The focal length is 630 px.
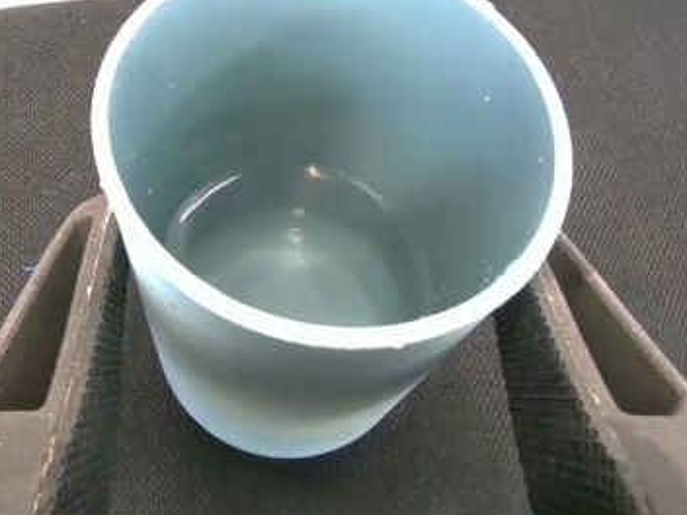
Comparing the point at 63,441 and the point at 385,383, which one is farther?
the point at 385,383

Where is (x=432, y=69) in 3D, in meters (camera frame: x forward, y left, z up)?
(0.105, -0.014, 0.031)

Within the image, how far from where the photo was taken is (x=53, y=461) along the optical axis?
2.45 inches

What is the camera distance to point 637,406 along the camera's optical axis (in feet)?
0.277

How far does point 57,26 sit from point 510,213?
193 mm

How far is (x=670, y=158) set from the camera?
236mm

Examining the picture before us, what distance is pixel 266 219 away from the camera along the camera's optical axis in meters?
0.139

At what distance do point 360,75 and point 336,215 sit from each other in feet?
0.114

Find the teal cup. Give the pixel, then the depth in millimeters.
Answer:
(326, 194), 136 millimeters

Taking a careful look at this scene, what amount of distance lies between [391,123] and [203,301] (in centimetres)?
6.3

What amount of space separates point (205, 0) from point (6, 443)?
0.221ft

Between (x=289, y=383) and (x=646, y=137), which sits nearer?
(x=289, y=383)

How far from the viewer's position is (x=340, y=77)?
11.3 centimetres

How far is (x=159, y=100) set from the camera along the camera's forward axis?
98mm

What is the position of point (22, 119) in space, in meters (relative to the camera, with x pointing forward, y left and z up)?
(0.200, 0.109, 0.047)

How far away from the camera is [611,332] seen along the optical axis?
0.293ft

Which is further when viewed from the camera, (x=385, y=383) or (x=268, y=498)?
(x=268, y=498)

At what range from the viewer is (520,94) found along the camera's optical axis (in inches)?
3.67
